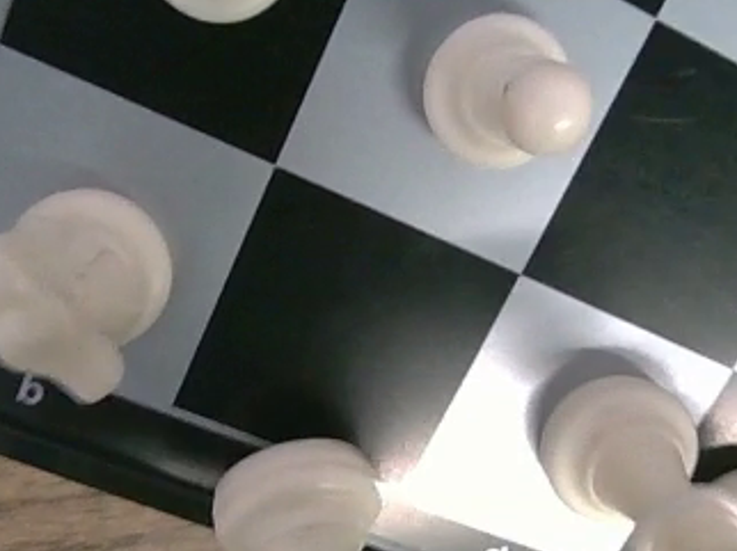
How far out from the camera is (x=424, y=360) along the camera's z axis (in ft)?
0.358

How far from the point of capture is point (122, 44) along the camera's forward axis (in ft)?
0.314

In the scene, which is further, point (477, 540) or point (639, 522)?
point (477, 540)

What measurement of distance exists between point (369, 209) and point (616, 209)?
29 millimetres

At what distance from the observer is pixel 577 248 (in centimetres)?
10.8

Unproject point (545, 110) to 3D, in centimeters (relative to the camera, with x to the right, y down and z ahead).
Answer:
(1.5, -1.4, 7.9)

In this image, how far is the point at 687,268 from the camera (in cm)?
11.0

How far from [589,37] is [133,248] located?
0.178 ft

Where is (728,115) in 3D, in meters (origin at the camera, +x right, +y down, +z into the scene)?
(0.041, -0.018, 0.105)

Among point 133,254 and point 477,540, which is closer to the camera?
point 133,254

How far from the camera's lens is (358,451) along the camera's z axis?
10.5 cm

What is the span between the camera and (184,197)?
0.101 meters

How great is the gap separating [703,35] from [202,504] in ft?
0.265

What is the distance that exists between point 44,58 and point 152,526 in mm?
69

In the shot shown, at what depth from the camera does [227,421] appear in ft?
0.355

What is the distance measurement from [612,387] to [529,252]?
20 mm

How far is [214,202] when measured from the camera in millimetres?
101

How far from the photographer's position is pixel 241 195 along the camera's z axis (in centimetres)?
10.1

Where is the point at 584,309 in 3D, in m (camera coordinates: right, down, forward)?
(0.026, 0.004, 0.110)

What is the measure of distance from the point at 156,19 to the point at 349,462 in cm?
5.2
